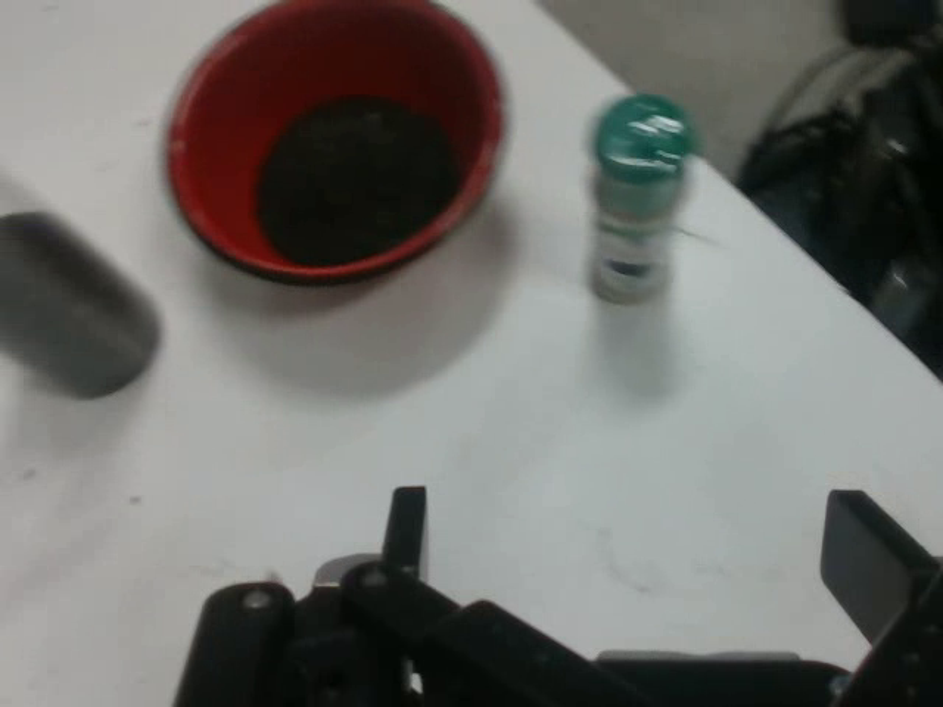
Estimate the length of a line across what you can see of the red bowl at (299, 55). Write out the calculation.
Real span ≈ 14.8 cm
Opposite edges: (170, 141), (498, 141)
Apparent span = 498 - 170 = 328 px
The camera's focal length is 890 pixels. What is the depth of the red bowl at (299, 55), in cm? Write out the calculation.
Depth = focal length · real span / apparent span = 890 · 14.8 / 328 = 40.2 cm
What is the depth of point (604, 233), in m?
0.360
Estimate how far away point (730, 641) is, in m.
0.353
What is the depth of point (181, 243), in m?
0.453
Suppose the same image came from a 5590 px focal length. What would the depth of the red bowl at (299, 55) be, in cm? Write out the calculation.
Depth = focal length · real span / apparent span = 5590 · 14.8 / 328 = 252.2 cm
